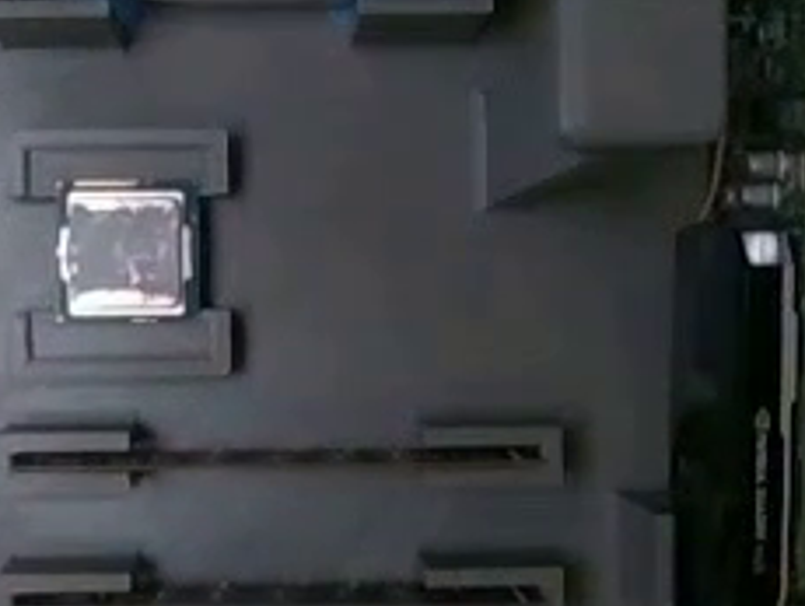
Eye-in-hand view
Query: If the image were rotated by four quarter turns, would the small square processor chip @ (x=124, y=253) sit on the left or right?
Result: Left
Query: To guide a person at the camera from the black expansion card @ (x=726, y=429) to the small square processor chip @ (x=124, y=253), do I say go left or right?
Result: Left
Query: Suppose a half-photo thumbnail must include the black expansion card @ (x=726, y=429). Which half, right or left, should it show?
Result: Right
